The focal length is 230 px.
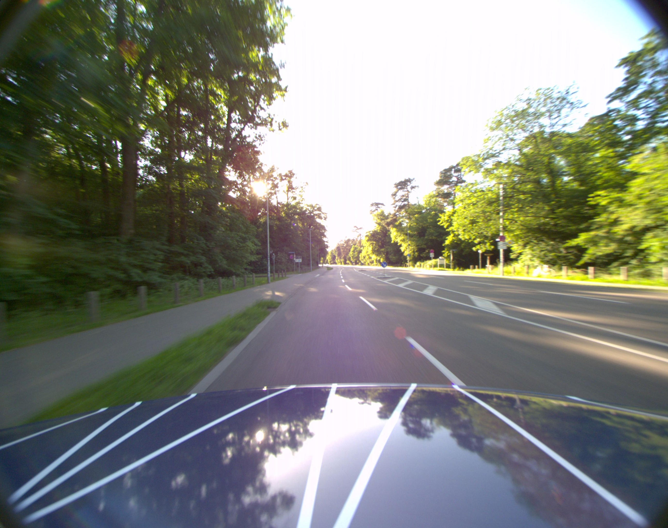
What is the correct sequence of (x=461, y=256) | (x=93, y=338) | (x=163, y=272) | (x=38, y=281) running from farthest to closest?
(x=461, y=256)
(x=163, y=272)
(x=38, y=281)
(x=93, y=338)

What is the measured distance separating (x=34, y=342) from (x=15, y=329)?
150 centimetres

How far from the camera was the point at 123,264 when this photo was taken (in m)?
9.19

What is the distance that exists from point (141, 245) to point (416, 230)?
47415 millimetres

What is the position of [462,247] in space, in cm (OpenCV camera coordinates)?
(1973, -300, 3628)

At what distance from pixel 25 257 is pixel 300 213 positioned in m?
43.7

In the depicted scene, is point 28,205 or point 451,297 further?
point 451,297

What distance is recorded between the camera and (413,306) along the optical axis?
8670 millimetres

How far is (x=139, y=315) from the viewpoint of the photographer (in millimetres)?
7591

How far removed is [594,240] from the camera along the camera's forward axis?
14715 mm

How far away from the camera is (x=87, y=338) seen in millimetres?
5568

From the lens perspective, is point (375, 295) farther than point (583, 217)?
No

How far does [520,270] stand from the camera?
21655 mm

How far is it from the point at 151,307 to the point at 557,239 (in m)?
29.0

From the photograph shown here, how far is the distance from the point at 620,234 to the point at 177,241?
25016 millimetres

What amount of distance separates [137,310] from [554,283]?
23.1m

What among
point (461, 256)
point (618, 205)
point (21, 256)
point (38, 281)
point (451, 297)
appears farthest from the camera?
point (461, 256)

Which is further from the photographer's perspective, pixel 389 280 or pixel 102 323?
pixel 389 280

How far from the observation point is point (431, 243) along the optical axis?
48.8 meters

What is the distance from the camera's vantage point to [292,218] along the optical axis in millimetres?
48243

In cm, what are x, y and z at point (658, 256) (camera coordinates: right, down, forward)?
(1544, -46, 1122)

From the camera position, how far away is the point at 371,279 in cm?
2337

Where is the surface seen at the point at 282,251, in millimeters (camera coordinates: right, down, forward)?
(-9483, -2782, 42430)
